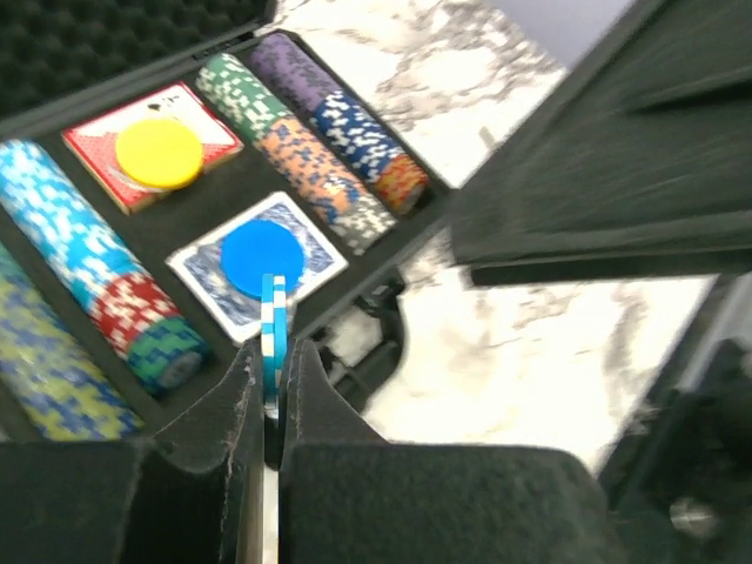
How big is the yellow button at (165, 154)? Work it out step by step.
Actual span ≈ 5.0 cm
Opposite edges: (116, 154), (203, 154)
Span in pixels = 203 - 116 = 87 px
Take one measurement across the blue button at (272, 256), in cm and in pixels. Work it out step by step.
Actual span ≈ 4.9 cm
Opposite edges: (221, 266), (303, 250)
Span in pixels = sqrt((303 - 221)^2 + (266 - 250)^2) = 84 px
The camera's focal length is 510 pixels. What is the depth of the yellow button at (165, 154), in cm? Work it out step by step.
Distance = focal length * actual span / span in pixels = 510 * 5.0 / 87 = 29.3 cm
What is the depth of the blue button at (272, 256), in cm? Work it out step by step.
Distance = focal length * actual span / span in pixels = 510 * 4.9 / 84 = 29.8 cm
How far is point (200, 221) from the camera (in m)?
0.317
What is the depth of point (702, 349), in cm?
44.8
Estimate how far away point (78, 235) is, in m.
0.275
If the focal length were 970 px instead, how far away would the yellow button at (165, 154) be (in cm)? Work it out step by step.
Distance = focal length * actual span / span in pixels = 970 * 5.0 / 87 = 55.7 cm
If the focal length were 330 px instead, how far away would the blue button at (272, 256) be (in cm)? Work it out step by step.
Distance = focal length * actual span / span in pixels = 330 * 4.9 / 84 = 19.3 cm
